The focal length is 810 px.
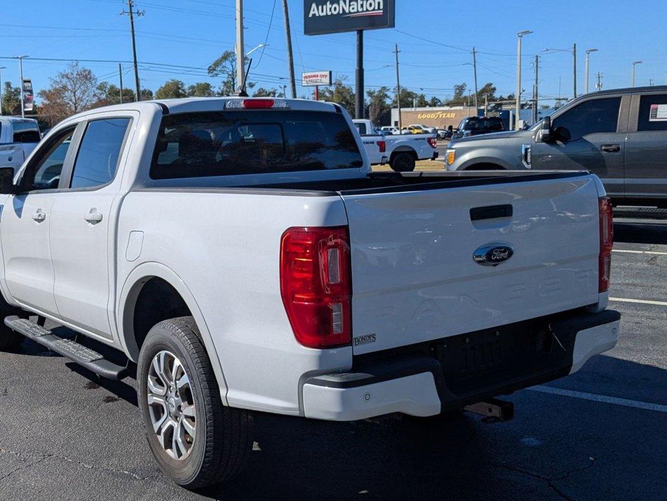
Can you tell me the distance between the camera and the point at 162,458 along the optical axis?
407cm

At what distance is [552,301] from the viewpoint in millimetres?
4015

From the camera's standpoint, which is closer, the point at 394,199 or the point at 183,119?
the point at 394,199

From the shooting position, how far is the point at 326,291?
125 inches

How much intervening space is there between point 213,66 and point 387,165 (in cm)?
4718

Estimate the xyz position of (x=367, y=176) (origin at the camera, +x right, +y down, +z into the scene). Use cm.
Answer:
(22, -50, 545)

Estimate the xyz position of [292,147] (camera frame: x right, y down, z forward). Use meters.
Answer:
(-0.26, -0.65, 5.11)

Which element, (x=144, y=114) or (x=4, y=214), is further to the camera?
(x=4, y=214)

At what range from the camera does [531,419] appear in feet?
16.4

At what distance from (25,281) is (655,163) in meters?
8.77

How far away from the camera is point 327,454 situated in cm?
448

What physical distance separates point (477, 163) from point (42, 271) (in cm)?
867

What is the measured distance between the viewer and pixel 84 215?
4.67 m

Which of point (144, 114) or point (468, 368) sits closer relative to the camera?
point (468, 368)

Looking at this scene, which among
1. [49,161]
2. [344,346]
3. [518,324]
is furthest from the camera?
[49,161]

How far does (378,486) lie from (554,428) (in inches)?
52.2

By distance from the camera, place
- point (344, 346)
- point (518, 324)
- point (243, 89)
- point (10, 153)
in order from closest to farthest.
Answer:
point (344, 346), point (518, 324), point (243, 89), point (10, 153)

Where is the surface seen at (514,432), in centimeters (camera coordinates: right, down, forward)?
(104, 105, 478)

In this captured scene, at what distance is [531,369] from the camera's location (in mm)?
3919

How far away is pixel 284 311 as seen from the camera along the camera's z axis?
326 centimetres

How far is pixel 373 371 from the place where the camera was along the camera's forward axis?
3285mm

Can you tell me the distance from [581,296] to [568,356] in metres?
0.34

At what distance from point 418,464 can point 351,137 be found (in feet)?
7.25
